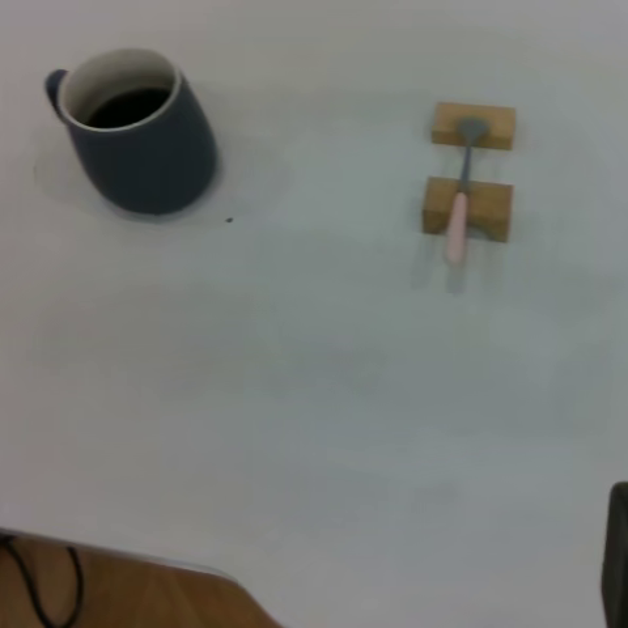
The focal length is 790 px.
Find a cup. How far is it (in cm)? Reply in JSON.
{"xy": [131, 111], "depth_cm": 57.9}
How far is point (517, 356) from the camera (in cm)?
52.3
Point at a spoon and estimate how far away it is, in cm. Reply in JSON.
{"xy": [474, 130], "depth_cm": 61.0}
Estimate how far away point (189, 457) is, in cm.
49.6
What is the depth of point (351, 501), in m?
0.477
